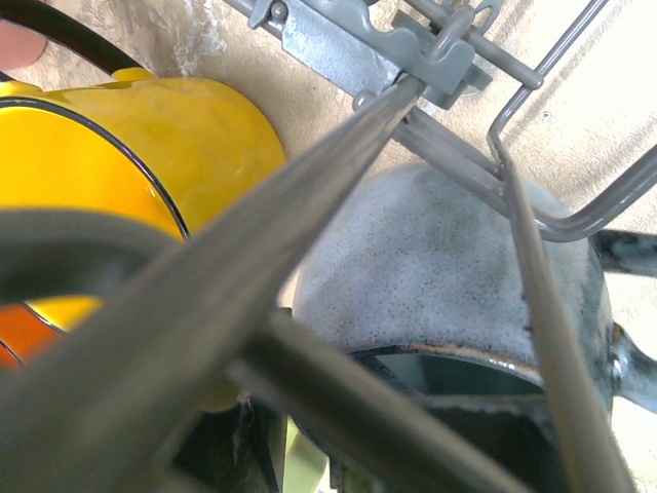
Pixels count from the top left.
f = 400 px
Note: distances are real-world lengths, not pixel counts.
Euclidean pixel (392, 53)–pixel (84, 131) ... 0.13 m.
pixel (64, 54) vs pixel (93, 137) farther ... Pixel (64, 54).
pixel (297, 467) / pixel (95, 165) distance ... 0.14 m.
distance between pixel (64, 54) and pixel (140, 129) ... 0.13 m.
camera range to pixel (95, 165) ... 0.17 m.
